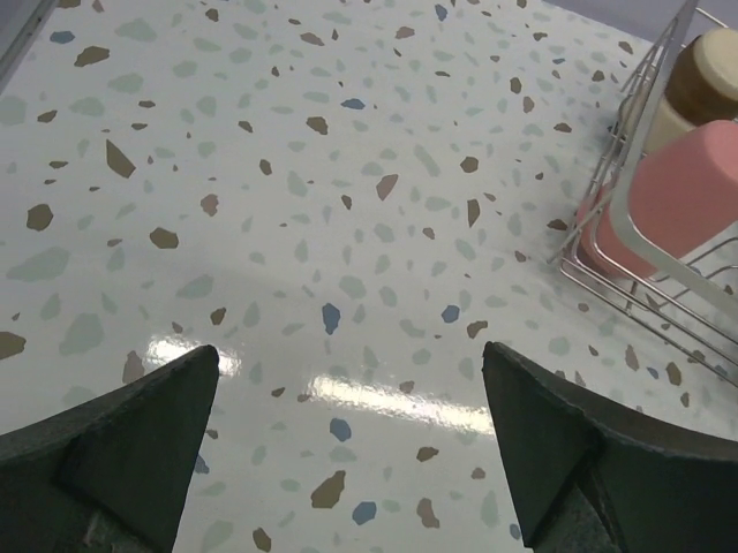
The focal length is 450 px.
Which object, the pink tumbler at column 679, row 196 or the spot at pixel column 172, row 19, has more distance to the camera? I think the spot at pixel column 172, row 19.
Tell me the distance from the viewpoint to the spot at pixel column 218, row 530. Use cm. Approximately 25.2 centimetres.
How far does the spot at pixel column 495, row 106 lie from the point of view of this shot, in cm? 41.1 centimetres or so.
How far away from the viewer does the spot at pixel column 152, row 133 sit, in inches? 12.6 inches or so.
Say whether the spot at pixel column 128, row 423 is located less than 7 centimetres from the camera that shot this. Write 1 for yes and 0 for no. 0
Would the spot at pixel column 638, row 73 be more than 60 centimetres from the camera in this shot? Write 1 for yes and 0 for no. 0
